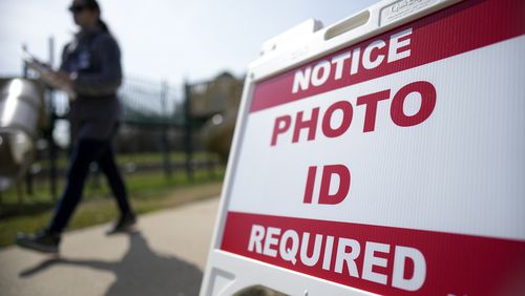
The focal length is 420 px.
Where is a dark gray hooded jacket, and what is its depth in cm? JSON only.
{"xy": [93, 84], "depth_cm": 272.0}
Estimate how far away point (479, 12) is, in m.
1.338
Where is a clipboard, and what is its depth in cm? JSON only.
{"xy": [47, 74], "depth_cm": 258.7}
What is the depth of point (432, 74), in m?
1.394
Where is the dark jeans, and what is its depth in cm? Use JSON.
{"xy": [80, 176], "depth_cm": 272.0}
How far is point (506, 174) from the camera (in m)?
1.212
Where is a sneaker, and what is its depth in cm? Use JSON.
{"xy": [40, 241], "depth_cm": 256.9}
